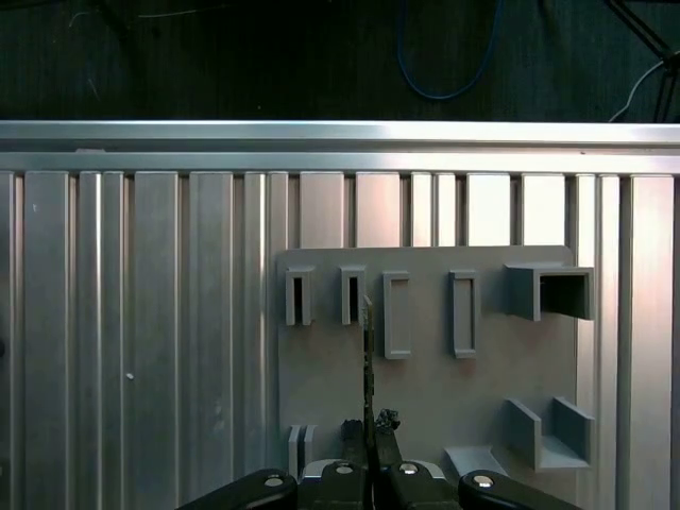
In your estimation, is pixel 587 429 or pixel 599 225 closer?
pixel 587 429

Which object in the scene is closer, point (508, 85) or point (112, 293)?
point (112, 293)

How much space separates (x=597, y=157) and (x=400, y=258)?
0.16 meters

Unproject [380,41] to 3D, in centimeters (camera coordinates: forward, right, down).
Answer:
(107.5, 11.0, -56.2)

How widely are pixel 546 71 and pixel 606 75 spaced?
0.514 ft

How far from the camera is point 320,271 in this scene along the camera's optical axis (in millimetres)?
294

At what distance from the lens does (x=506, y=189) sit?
0.30 m

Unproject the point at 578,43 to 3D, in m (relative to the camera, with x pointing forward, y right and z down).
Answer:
(1.081, 0.624, -0.565)

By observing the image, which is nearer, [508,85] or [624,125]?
[624,125]

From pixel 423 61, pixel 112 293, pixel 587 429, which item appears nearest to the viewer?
pixel 587 429

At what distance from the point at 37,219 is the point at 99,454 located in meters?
0.17

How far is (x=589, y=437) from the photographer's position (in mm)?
259

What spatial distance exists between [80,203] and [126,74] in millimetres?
967

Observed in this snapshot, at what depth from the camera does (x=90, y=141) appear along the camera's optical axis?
0.985 feet

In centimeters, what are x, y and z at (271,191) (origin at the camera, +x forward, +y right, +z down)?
(29.9, -4.7, -4.9)

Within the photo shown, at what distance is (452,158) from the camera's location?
29.9 centimetres

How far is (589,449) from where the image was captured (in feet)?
0.85

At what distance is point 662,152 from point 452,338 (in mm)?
205

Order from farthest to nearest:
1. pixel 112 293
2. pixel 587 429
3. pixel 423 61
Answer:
1. pixel 423 61
2. pixel 112 293
3. pixel 587 429

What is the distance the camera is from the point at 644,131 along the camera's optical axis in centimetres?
29.9

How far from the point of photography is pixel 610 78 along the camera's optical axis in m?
1.08

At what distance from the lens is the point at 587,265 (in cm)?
30.0

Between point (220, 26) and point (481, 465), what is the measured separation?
45.71 inches
